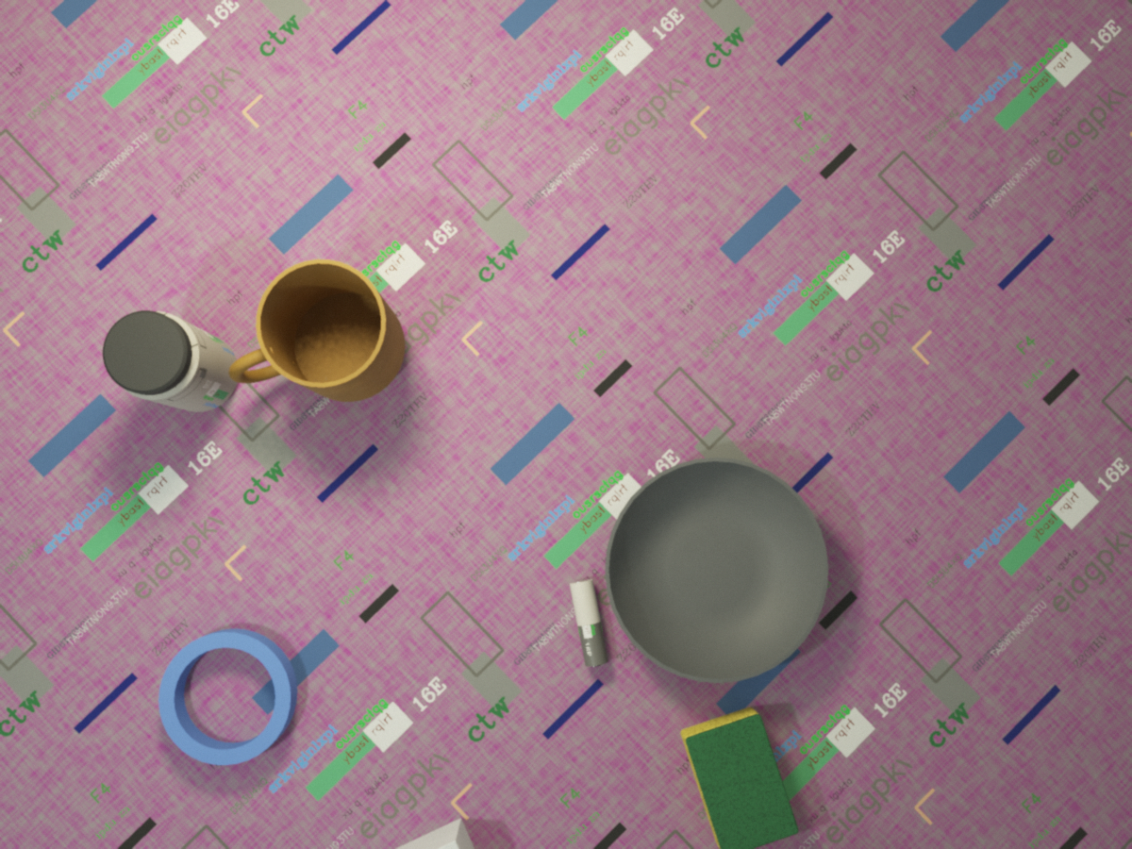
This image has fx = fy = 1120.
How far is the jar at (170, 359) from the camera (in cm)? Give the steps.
Actual span ≈ 6.1 cm
Endpoints: (159, 403), (181, 320)
Span in the image = √((181 - 159)² + (403 - 320)²) = 86 px
Distance = focal length × actual span / span in the image = 1120 × 6.1 / 86 = 79.4 cm
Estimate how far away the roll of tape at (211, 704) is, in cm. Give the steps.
Actual span ≈ 10.4 cm
Endpoints: (165, 728), (291, 665)
Span in the image = √((291 - 165)² + (728 - 665)²) = 141 px
Distance = focal length × actual span / span in the image = 1120 × 10.4 / 141 = 82.6 cm
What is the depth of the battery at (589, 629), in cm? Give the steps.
Actual span ≈ 6.6 cm
Endpoints: (580, 580), (597, 665)
Span in the image = √((597 - 580)² + (665 - 580)²) = 87 px
Distance = focal length × actual span / span in the image = 1120 × 6.6 / 87 = 85.0 cm
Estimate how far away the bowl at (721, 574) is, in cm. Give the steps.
Actual span ≈ 16.9 cm
Endpoints: (637, 490), (795, 648)
Span in the image = √((795 - 637)² + (648 - 490)²) = 223 px
Distance = focal length × actual span / span in the image = 1120 × 16.9 / 223 = 84.9 cm
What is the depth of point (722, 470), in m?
0.860
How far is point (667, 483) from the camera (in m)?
0.861
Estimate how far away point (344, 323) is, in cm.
88.6
